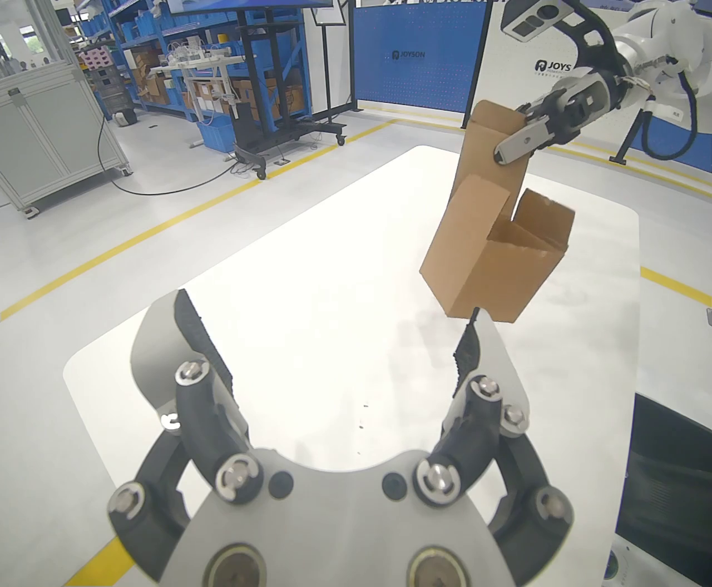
[request] I'm checking: the spot at 552,193 further than 40 cm from the camera? Answer yes or no.
[reply] Yes
[request] What's the depth to the spot at 310,30? Give it in cm. Use a full sentence.
[reply] From the viewpoint of this photo, the spot at 310,30 is 257 cm away.
[request] how far between the spot at 159,361 and the spot at 310,30
Give it in cm. Use a full sentence.
[reply] As the crow flies, the spot at 159,361 to the spot at 310,30 is 373 cm.
[request] What's the z-distance of the spot at 159,205 from the camera? Give it in cm. Use a full sentence.
[reply] The z-distance from the camera to the spot at 159,205 is 196 cm.
[request] How big is the depth gap between the spot at 355,45 and the spot at 616,175? Give it in cm. Use a full sentence.
[reply] The depth of the spot at 355,45 minus the depth of the spot at 616,175 comes out to 105 cm.
[request] is the camera less than 180 cm away from the spot at 51,351
Answer yes or no.
[reply] Yes
[request] How far back from the lens is the spot at 159,361? Give it in cm. Use a full sentence.
[reply] From the look of it, the spot at 159,361 is 8 cm from the camera.
[request] Tell me how far it is between the spot at 51,351 and the spot at 552,193. Give it in cm. Reply in plain English.
[reply] Straight-line distance, the spot at 51,351 to the spot at 552,193: 195 cm.
